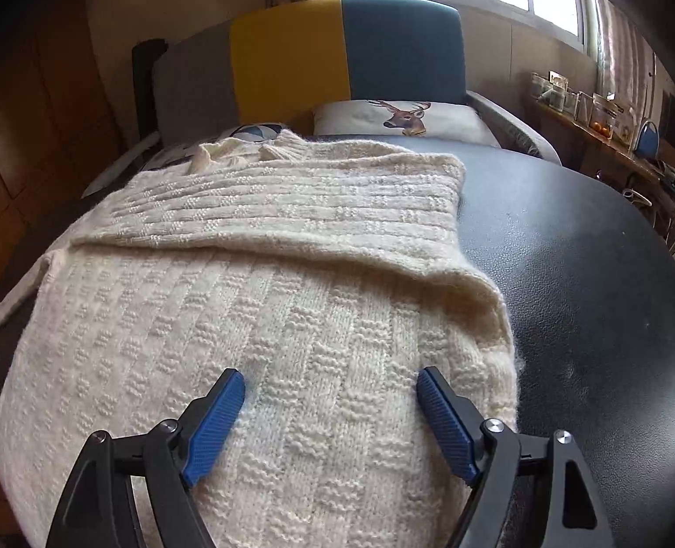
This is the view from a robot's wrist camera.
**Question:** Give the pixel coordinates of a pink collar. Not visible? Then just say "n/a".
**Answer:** n/a

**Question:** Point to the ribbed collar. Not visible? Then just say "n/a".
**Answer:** column 287, row 148

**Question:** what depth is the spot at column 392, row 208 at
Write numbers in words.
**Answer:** Seven inches

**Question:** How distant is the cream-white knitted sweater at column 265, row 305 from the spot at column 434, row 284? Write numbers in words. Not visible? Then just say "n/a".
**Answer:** Four inches

